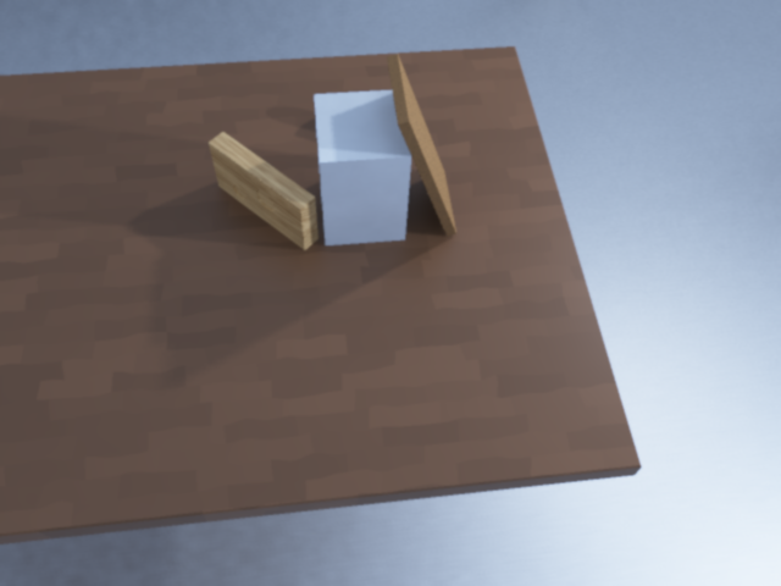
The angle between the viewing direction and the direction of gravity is 32 degrees.
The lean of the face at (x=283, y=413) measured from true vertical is 90 degrees.
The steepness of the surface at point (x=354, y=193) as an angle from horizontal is 90 degrees.
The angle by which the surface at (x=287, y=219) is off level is 90 degrees.
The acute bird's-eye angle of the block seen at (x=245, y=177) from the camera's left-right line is 40 degrees.
